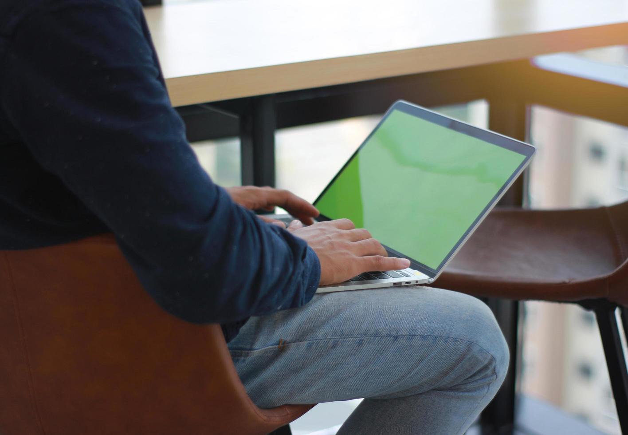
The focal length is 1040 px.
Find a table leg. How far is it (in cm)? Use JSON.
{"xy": [258, 141], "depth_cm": 174.2}
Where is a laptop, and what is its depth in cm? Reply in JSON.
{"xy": [421, 190], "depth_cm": 155.7}
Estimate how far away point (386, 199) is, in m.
1.58
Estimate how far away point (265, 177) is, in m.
1.77
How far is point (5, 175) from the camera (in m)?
1.12
